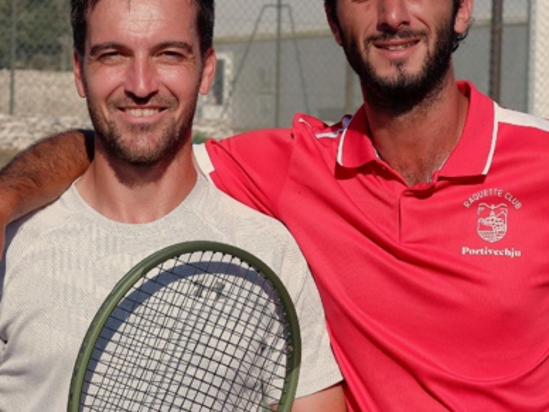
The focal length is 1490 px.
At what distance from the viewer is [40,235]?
8.65ft

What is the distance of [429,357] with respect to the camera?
9.25 ft

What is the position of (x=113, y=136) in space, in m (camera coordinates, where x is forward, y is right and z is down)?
(2.62, -0.28, -0.12)

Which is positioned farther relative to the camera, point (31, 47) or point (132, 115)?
point (31, 47)

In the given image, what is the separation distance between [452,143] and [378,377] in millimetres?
508

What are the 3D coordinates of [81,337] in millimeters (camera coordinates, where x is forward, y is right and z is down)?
(2534, -328, 223)

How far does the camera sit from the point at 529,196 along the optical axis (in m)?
2.94

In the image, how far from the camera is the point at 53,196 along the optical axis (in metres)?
2.71

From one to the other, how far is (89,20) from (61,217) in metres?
0.36

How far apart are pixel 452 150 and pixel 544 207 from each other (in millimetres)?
217

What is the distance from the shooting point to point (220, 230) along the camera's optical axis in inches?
107

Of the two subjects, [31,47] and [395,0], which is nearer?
[395,0]

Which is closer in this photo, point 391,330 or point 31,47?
point 391,330

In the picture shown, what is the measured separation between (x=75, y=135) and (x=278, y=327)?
2.09 feet

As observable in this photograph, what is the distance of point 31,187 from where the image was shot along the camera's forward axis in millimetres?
2679

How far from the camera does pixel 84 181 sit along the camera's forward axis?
276 cm

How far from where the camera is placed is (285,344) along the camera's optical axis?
8.75 ft

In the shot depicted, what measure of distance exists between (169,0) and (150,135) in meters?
0.24

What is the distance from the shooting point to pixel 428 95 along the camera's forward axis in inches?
117

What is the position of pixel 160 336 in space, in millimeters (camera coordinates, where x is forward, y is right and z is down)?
(2647, -202, 231)

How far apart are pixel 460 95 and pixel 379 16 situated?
1.01ft
